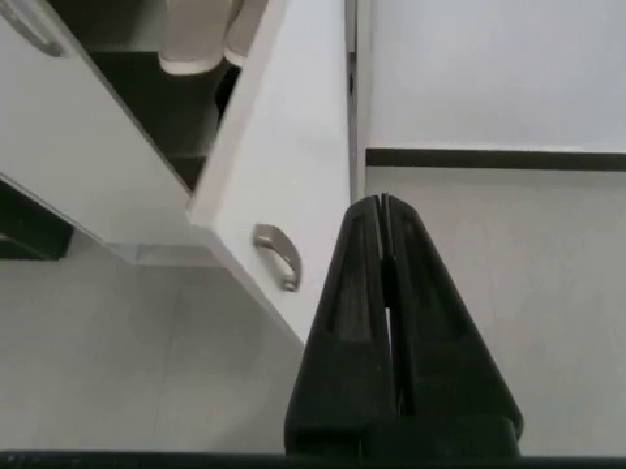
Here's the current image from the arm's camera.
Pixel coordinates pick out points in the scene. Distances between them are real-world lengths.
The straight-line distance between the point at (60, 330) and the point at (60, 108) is 75.6 cm.
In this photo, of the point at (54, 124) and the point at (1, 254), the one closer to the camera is the point at (54, 124).
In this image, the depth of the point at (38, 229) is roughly 106.0 cm.
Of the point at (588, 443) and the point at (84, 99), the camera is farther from the point at (588, 443).
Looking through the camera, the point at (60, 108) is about 57.5 cm away.
